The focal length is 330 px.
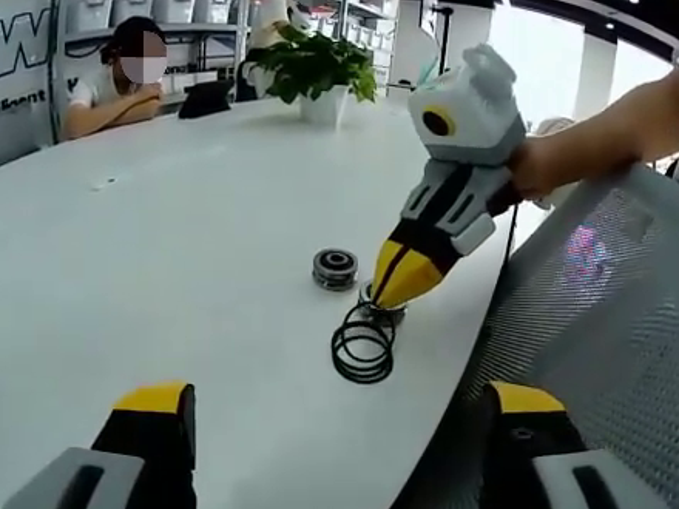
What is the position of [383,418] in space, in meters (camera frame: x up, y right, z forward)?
(-0.104, 0.027, 0.185)

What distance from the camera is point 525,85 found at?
4346mm

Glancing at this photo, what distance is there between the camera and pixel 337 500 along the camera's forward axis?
0.453ft

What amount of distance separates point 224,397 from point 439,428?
0.458 ft

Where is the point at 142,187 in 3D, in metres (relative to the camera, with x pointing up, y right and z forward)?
(0.104, -0.319, 0.450)

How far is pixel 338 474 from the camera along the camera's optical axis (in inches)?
5.99

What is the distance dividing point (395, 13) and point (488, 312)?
550.0 centimetres

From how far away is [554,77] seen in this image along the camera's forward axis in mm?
4027

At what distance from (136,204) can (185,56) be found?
9.432 feet

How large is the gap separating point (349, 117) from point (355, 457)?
108.6 cm

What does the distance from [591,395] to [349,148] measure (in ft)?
2.19

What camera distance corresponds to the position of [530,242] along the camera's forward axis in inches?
13.31

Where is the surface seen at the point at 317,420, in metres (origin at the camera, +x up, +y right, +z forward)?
(-0.102, -0.014, 0.182)

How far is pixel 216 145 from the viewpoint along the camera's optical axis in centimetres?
66.3

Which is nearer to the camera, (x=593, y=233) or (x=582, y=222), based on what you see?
(x=593, y=233)

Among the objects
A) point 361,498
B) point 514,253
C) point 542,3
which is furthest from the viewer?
point 542,3

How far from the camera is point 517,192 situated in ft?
0.81

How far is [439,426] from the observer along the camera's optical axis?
0.606 feet

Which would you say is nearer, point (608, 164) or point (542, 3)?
point (608, 164)

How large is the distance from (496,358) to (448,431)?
85mm

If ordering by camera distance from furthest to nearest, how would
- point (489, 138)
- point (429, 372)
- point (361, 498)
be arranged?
1. point (429, 372)
2. point (489, 138)
3. point (361, 498)

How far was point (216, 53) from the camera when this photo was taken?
2495mm
